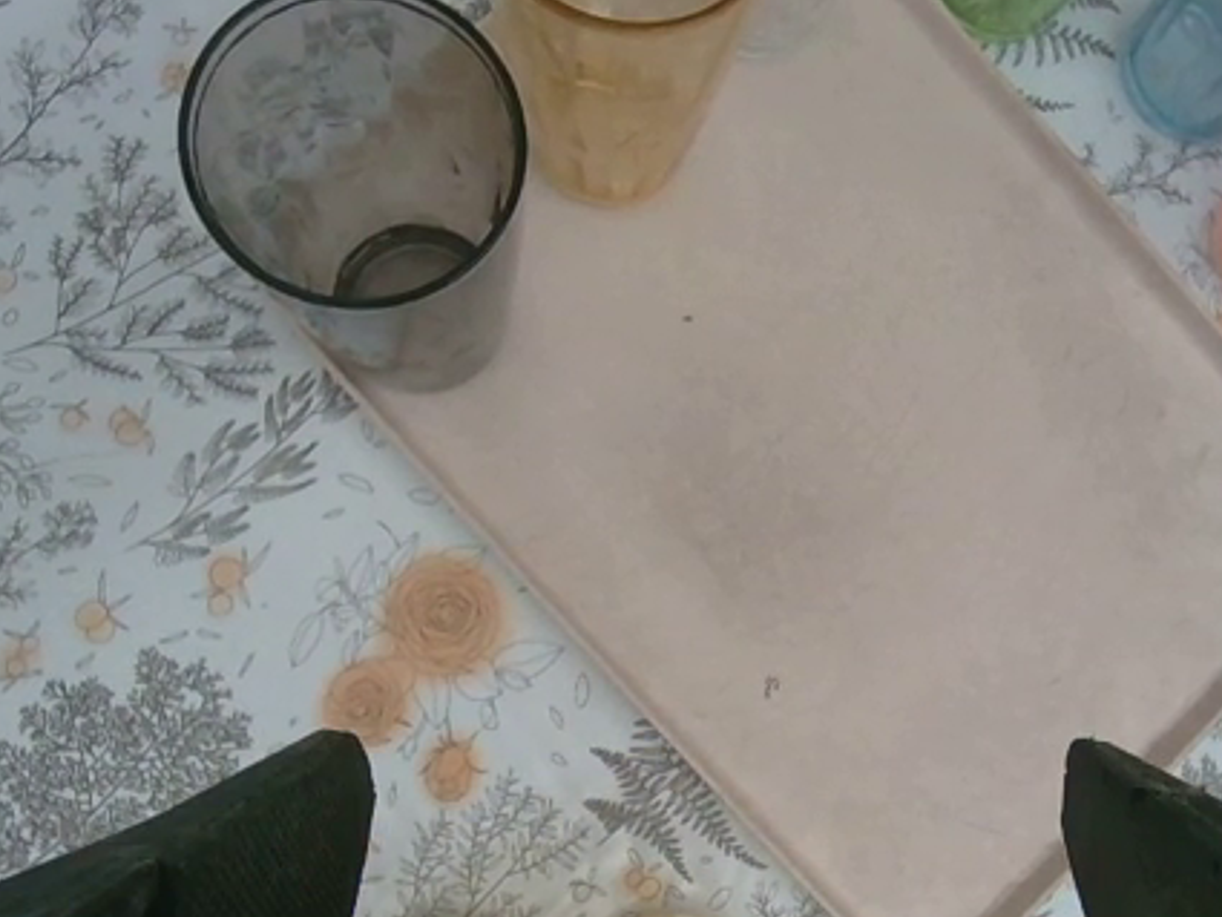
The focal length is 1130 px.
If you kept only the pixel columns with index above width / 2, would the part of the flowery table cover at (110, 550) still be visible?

no

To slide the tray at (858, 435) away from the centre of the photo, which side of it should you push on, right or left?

left

